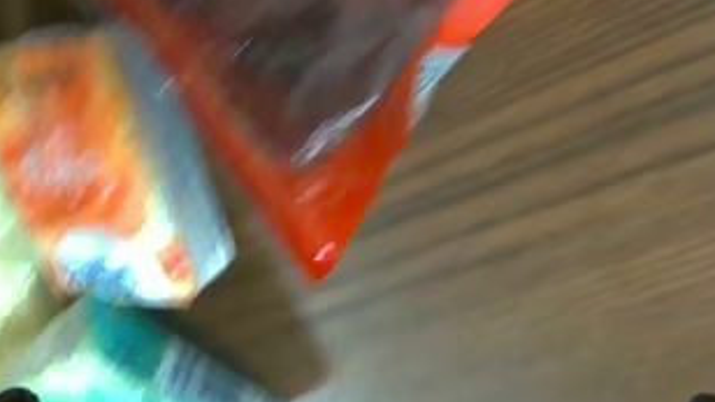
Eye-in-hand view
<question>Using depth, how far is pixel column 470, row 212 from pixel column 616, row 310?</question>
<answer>44 mm</answer>
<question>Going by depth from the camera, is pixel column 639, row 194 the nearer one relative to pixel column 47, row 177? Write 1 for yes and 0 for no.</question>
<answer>1</answer>
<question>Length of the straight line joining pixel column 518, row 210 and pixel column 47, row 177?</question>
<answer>125 mm</answer>
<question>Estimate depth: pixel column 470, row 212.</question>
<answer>193 mm</answer>
